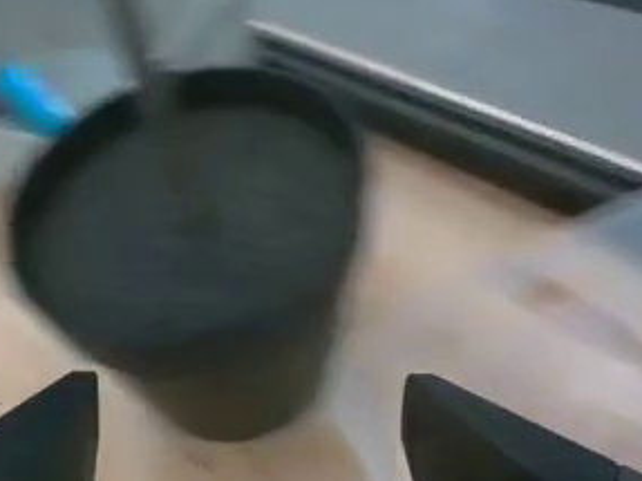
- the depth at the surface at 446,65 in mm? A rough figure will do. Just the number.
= 1861
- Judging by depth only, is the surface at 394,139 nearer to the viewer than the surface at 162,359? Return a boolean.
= false
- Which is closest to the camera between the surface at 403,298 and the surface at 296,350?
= surface at 296,350
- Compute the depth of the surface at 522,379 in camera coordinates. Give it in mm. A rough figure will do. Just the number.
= 284
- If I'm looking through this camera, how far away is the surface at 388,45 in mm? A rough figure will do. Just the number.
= 1948
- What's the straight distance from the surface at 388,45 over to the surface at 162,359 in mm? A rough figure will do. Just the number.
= 1839
